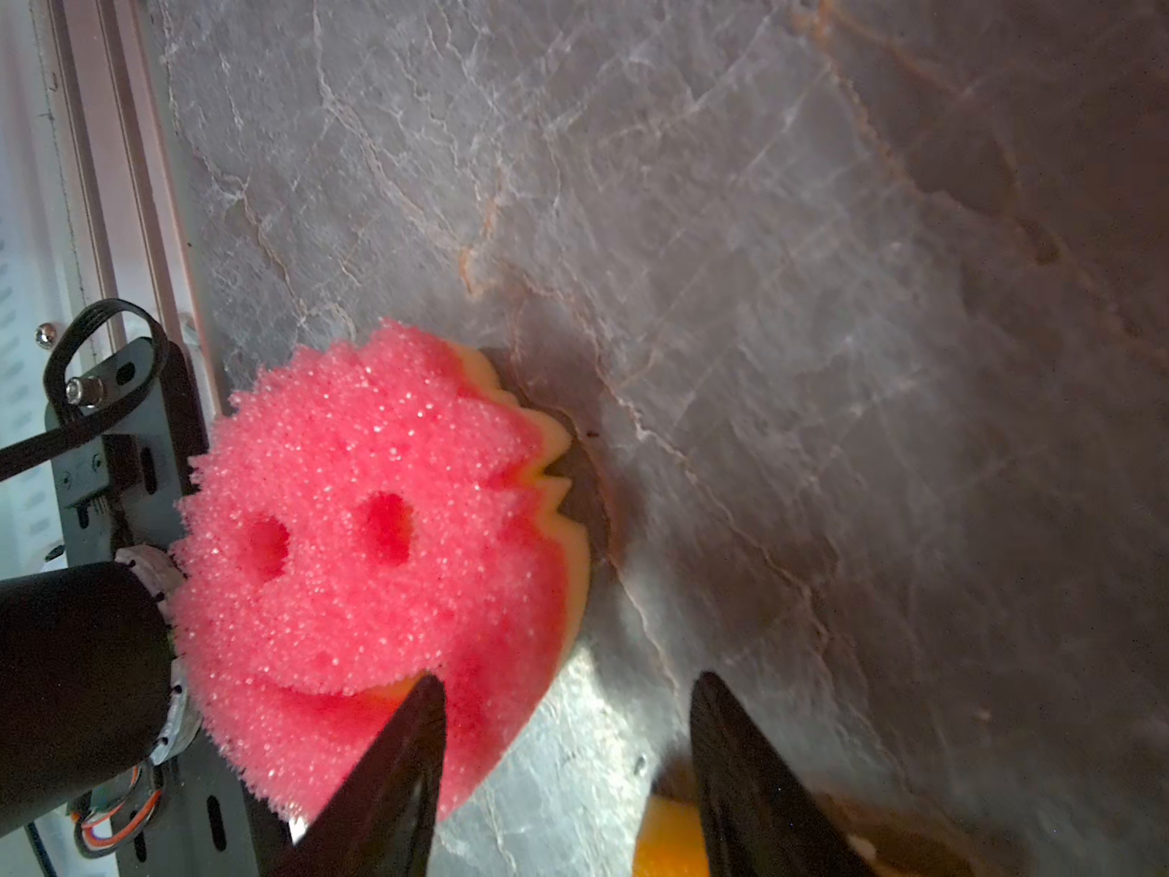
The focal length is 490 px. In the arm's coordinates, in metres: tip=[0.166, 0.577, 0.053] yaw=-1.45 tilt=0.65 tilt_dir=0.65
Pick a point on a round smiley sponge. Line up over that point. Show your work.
Round smiley sponge: pixel (378, 552)
Going straight down, the gripper lands at: (600, 647)
Error right in the image ≈ -0.040 m
Error up in the image ≈ 0.026 m
Image right, in the arm's axes = (cos(yaw), sin(yaw)) = (cos(-1.45), sin(-1.45)) = (0.121, -0.993)
Image up, in the arm's axes = (-sin(yaw), cos(yaw)) = (0.993, 0.121)
Move = error right × image right + error up × image up = -0.040 × (0.121, -0.993) + 0.026 × (0.993, 0.121) = (0.021, 0.043) m
New position = tip + move = (0.166, 0.577) + (0.021, 0.043) = (0.187, 0.620) m
Distance to move = √(0.021² + 0.043²) = 0.048 m
Lined up to begin with (within 0.02 m)? 0.048 ≥ 0.02, so no
